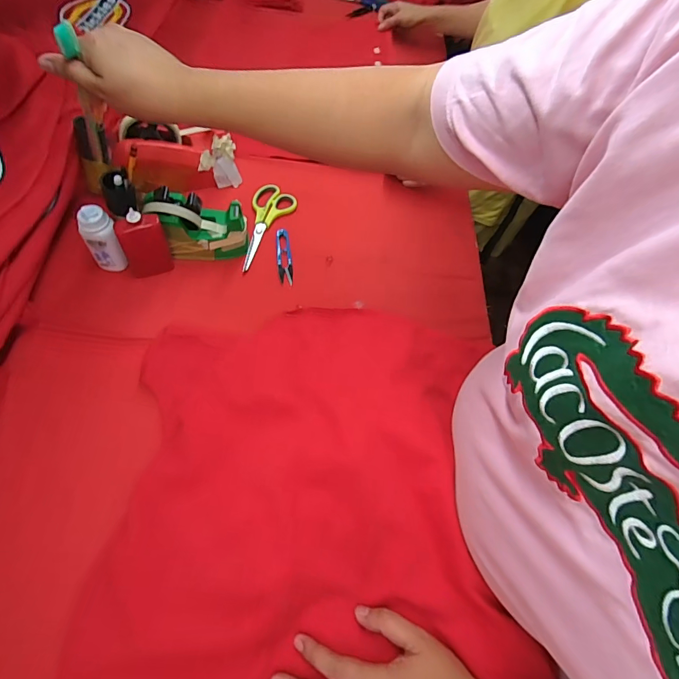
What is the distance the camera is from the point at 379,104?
32.8 centimetres

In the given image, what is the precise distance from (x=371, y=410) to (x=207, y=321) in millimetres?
251

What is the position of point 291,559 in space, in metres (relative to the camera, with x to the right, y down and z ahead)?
(-0.049, 0.215, 0.399)

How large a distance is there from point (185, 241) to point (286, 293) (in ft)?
0.545

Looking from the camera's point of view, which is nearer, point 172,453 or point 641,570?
point 641,570

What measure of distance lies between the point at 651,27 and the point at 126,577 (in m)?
0.549

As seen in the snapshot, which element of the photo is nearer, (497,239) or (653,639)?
(653,639)

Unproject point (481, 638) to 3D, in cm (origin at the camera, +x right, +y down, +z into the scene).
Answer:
(13.4, 28.4, 40.5)

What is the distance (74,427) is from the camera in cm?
46.0

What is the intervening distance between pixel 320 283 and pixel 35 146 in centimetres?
44.9

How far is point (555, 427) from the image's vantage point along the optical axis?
0.241 m

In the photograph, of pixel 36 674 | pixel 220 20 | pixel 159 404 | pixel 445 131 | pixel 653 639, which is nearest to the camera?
pixel 653 639

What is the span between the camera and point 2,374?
44.9 centimetres

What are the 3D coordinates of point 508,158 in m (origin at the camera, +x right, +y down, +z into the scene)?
(0.119, -0.129, 0.278)

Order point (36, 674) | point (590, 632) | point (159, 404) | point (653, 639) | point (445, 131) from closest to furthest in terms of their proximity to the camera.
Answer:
1. point (653, 639)
2. point (590, 632)
3. point (445, 131)
4. point (36, 674)
5. point (159, 404)

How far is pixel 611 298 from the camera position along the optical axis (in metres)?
0.214

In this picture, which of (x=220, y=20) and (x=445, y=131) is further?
(x=220, y=20)

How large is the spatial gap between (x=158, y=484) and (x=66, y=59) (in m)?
0.432

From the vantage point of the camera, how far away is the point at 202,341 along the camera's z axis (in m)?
0.512

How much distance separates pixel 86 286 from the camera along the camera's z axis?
0.530 metres

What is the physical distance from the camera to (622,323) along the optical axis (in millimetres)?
209

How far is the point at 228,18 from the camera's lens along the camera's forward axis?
3.114ft

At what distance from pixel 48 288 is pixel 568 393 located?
60.2cm
